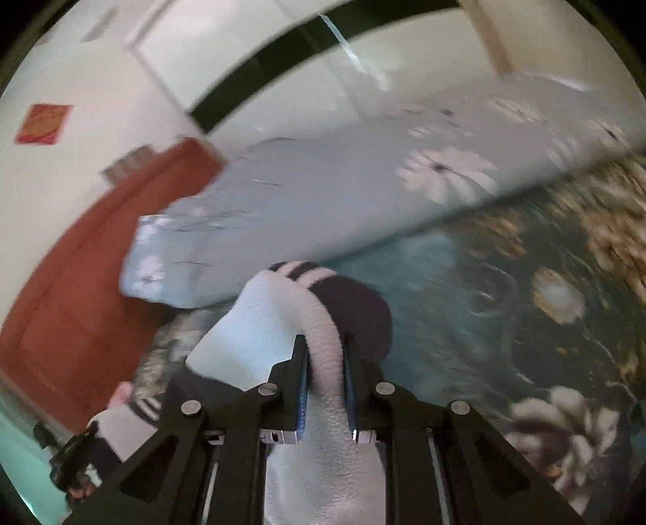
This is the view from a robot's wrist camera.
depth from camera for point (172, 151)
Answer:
Roughly 1160mm.
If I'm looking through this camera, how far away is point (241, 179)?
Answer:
1035mm, roughly.
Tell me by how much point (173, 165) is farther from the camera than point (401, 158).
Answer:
Depth difference is 586mm.
